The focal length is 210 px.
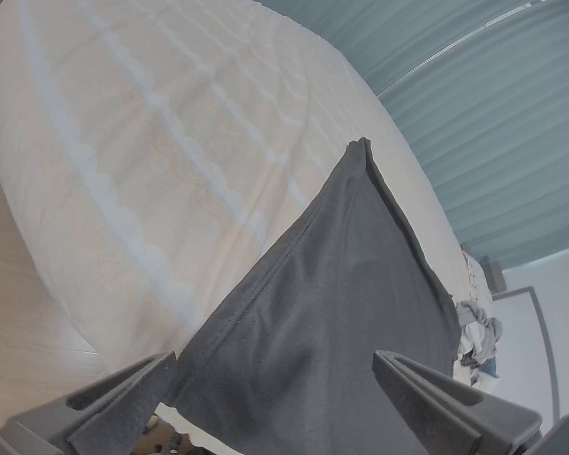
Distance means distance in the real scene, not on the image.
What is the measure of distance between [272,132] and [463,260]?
1.456m

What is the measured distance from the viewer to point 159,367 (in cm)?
7.0

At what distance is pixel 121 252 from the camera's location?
0.101 meters

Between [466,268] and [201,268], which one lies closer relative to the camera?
[201,268]

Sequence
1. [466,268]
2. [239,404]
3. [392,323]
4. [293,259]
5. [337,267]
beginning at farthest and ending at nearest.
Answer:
[466,268] > [392,323] > [337,267] > [293,259] > [239,404]

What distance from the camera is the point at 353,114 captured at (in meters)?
0.494

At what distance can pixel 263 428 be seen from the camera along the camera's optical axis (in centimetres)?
11.1

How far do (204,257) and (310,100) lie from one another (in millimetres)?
340

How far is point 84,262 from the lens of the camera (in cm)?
8.9

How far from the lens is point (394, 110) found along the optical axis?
4.377ft

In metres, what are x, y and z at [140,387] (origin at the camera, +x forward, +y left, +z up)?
(0.054, 0.052, -0.056)

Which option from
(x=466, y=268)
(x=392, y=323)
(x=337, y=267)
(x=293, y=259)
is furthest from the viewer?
(x=466, y=268)

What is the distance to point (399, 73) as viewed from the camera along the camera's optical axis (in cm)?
118.7

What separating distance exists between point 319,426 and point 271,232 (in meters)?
0.170

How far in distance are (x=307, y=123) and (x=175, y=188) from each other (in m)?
0.230

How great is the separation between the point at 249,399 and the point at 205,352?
4.8 centimetres

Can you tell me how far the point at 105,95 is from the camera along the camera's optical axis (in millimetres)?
120

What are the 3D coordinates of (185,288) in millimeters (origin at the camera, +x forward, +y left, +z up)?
(117, 59, -36)

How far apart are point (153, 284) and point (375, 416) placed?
0.846ft

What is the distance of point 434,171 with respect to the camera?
54.33 inches

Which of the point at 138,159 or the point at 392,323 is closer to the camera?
the point at 138,159

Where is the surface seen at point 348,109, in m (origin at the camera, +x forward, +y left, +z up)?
(0.486, -0.155, 0.290)

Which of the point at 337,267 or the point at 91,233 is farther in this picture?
the point at 337,267
